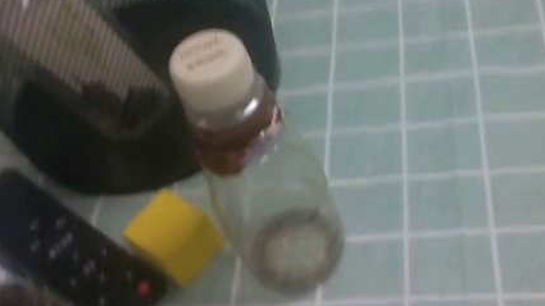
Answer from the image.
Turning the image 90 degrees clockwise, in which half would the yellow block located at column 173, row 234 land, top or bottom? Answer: top
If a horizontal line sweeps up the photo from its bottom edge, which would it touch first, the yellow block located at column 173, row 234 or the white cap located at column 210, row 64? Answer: the yellow block
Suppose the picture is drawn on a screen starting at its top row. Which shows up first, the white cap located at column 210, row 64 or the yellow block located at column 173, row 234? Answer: the white cap
